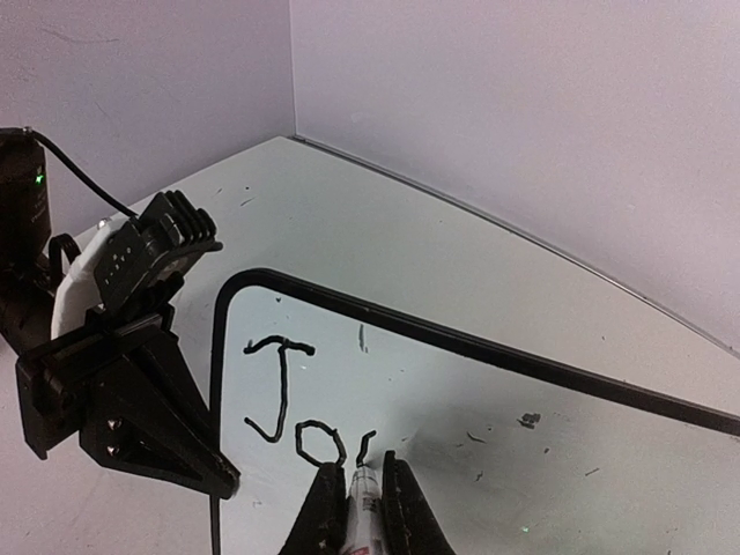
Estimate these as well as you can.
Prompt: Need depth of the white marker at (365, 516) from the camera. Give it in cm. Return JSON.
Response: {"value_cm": 6.9}

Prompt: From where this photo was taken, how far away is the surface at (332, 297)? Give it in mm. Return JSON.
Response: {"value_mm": 123}

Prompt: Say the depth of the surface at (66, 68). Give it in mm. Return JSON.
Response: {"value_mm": 387}

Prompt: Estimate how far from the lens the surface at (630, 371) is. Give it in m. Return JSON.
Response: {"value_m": 0.340}

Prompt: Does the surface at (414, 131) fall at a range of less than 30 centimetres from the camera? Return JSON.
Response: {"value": false}

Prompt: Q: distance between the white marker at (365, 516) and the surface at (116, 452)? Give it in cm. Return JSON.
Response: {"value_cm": 15.5}

